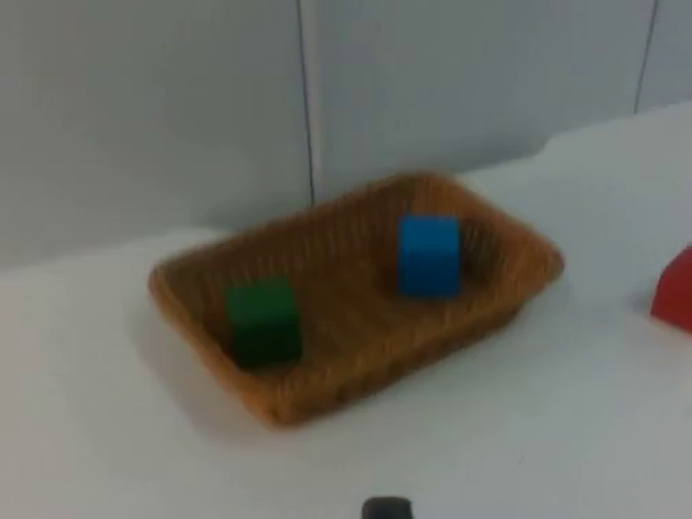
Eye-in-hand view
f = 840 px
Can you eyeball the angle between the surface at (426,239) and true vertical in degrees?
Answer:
88°.
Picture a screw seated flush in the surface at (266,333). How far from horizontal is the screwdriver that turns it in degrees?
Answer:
2°.
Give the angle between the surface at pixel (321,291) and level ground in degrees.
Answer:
0°.
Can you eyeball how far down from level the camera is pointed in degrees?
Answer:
35°.
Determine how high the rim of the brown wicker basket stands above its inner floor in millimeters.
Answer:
55 millimetres.
